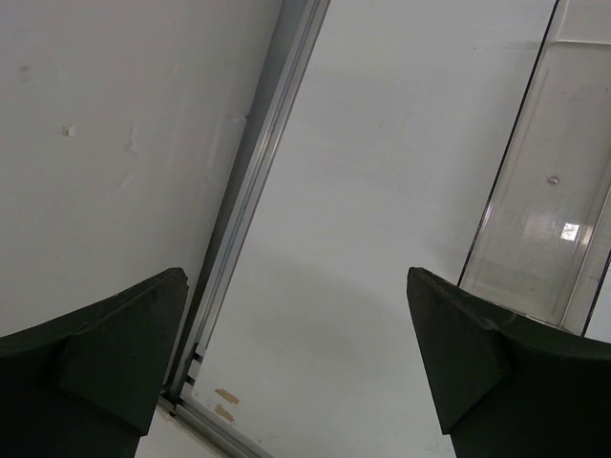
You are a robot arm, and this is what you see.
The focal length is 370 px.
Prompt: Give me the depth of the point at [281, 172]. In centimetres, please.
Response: 40.2 cm.

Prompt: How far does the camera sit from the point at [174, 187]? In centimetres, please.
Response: 41.7 cm.

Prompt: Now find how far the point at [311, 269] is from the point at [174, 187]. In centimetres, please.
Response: 18.1 cm.

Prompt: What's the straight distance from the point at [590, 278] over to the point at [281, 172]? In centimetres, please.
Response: 28.9 cm.

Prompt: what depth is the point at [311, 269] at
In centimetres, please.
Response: 37.4 cm.

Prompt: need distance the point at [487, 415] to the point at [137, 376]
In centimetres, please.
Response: 9.5 cm.

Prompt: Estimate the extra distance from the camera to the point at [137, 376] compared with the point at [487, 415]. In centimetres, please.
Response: 2.5 cm.

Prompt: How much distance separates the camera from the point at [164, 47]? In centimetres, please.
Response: 35.1 cm.

